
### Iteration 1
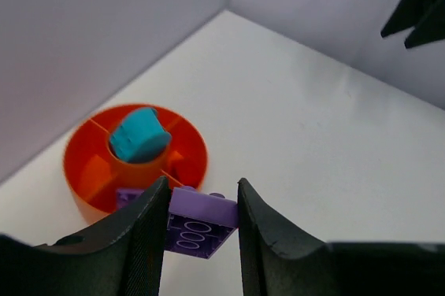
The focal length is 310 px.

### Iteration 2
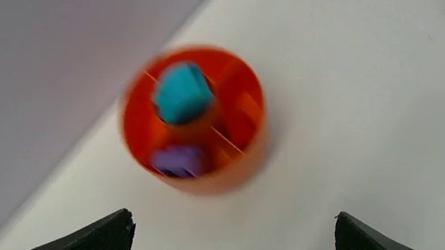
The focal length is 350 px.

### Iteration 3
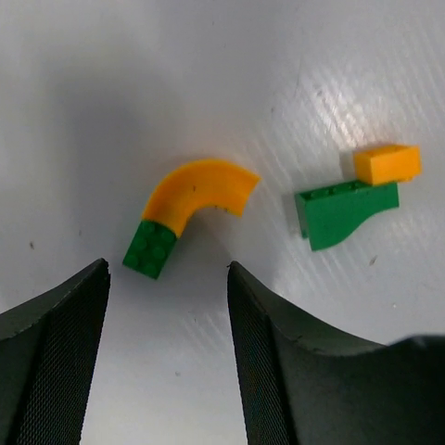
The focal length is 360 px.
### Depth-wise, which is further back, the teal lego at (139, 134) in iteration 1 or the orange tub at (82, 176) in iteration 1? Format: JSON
{"estimate": "orange tub"}

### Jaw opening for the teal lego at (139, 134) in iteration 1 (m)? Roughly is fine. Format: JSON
{"estimate_m": 0.06}

